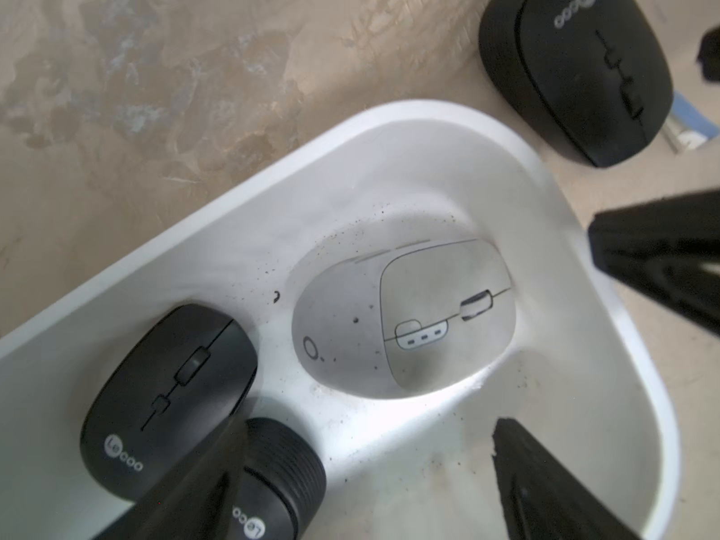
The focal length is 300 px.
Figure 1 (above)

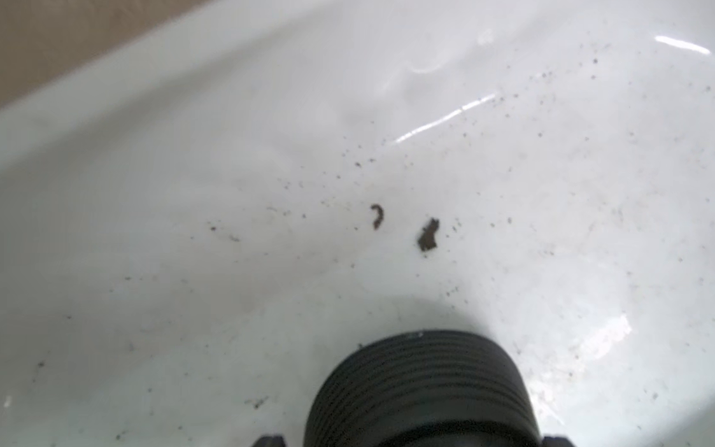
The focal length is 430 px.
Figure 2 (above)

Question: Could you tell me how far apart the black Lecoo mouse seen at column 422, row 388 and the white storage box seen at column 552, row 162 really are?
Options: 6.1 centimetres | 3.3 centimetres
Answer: 6.1 centimetres

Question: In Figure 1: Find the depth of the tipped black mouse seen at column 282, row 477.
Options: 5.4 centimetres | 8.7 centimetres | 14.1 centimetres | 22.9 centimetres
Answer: 14.1 centimetres

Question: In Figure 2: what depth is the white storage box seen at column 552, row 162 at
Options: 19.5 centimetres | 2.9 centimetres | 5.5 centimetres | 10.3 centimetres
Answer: 10.3 centimetres

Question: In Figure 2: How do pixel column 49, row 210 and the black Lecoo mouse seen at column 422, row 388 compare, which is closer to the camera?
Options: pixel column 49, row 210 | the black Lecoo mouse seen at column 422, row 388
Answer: the black Lecoo mouse seen at column 422, row 388

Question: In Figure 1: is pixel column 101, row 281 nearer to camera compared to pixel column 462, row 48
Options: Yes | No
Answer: Yes

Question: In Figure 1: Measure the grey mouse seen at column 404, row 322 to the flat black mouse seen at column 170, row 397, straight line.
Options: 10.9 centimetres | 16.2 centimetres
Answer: 10.9 centimetres

